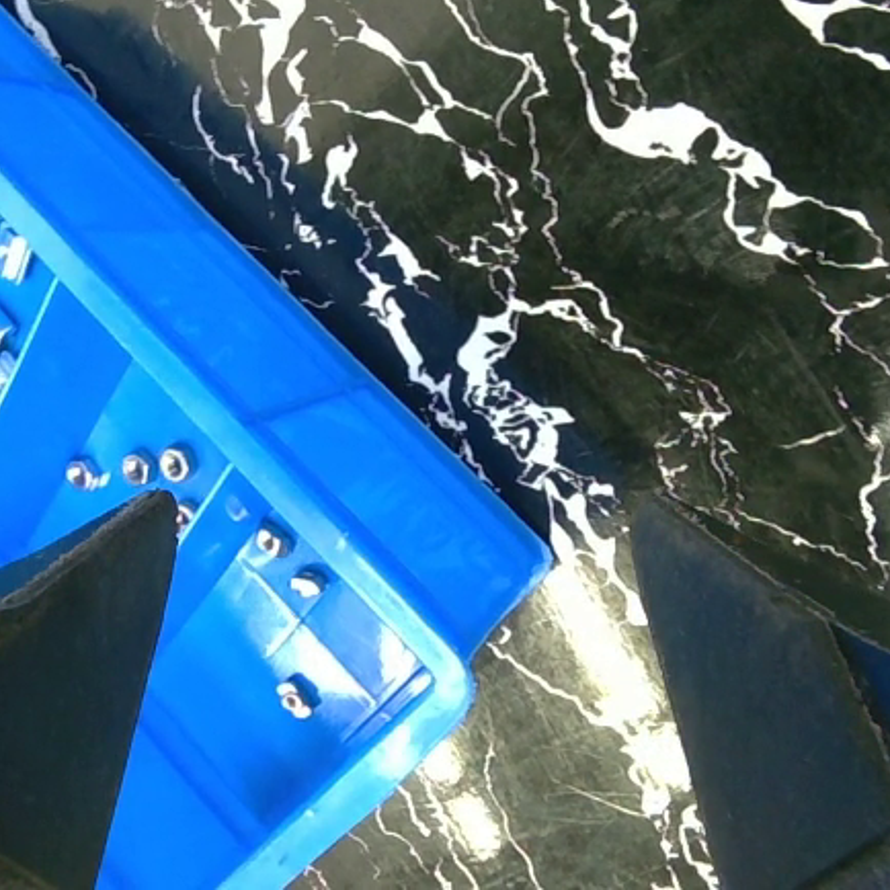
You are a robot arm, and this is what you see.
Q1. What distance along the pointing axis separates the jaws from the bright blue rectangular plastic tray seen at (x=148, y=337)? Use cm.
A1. About 6.3 cm, forward only.

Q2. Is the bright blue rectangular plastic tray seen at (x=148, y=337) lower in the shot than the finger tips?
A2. No.

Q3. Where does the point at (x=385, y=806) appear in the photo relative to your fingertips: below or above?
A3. In the photo, the point at (x=385, y=806) is below the fingertips.

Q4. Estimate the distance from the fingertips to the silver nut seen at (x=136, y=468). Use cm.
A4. I'd put it at 20.0 cm.

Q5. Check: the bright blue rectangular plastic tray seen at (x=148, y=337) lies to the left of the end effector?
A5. yes

